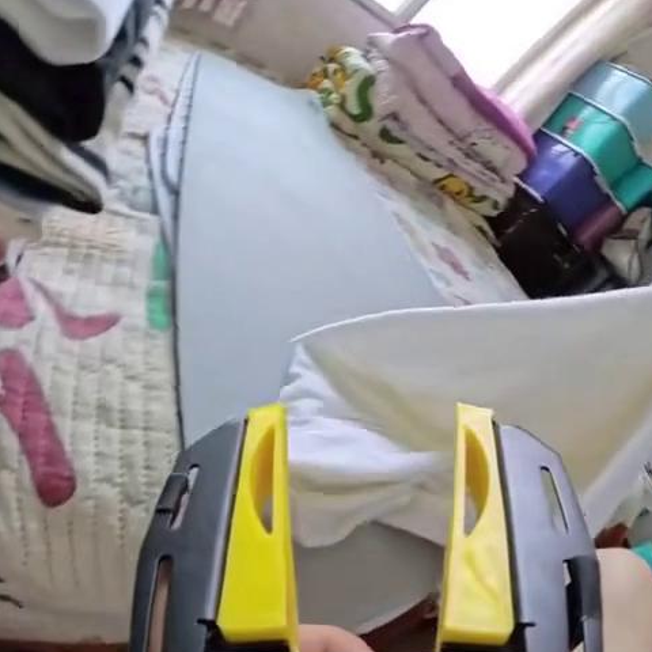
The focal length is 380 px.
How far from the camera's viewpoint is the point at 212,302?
1.288 feet

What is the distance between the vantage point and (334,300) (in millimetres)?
531

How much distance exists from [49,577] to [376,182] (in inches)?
53.18

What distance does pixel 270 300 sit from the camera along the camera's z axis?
452 mm

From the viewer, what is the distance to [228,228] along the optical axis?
507 millimetres

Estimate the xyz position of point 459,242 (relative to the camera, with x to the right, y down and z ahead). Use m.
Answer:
(0.532, -0.352, 1.488)

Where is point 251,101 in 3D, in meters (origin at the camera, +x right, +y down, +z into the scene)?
(-0.244, -0.716, 1.116)

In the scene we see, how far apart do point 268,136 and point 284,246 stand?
0.516 metres

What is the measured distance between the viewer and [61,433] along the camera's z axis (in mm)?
225

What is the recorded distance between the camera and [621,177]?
6.983 ft

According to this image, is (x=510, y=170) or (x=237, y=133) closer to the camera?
(x=237, y=133)

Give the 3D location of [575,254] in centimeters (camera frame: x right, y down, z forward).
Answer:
(180.0, -59.6, 243.9)

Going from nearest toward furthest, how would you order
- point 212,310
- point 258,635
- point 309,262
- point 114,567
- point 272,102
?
point 258,635, point 114,567, point 212,310, point 309,262, point 272,102

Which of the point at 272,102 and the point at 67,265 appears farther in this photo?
the point at 272,102

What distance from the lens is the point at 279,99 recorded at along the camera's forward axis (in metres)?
1.380

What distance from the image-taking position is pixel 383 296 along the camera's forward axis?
631 millimetres

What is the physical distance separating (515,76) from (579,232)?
1300 mm

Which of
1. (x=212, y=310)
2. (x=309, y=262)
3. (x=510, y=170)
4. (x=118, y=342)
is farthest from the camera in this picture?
(x=510, y=170)

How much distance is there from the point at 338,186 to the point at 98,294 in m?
0.705

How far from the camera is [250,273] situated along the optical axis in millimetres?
466

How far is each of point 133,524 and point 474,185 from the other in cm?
209.6

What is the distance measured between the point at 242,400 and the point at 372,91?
5.486 ft
